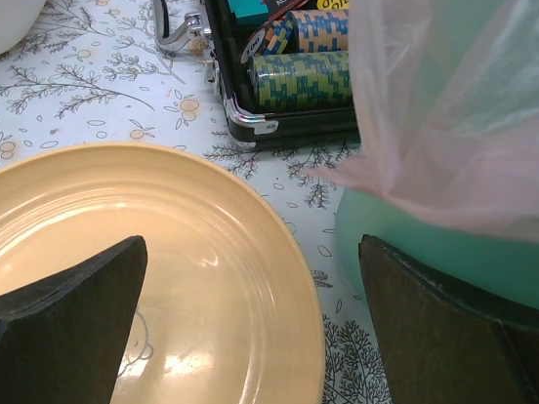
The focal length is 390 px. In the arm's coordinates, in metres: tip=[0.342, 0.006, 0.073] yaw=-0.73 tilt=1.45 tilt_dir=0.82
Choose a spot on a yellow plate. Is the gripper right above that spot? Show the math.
Yellow plate: at (226, 350)
Spot straight below the gripper: (242, 291)
Gap right in the image ≈ -0.007 m
Gap up in the image ≈ -0.028 m
Image right, in the arm's axes = (cos(yaw), sin(yaw)) = (cos(-0.73), sin(-0.73)) = (0.745, -0.667)
Image up, in the arm's axes = (-sin(yaw), cos(yaw)) = (0.667, 0.745)
Move = gap right · image right + gap up · image up = -0.007 · (0.745, -0.667) + (-0.028) · (0.667, 0.745) = (-0.024, -0.016) m
Target = tip + move = (0.342, 0.006) + (-0.024, -0.016) = (0.318, -0.010) m
Length of the move = √((-0.024)² + (-0.016)²) = 0.029 m
Lined up (within 0.02 m)? 0.029 ≥ 0.02, so no
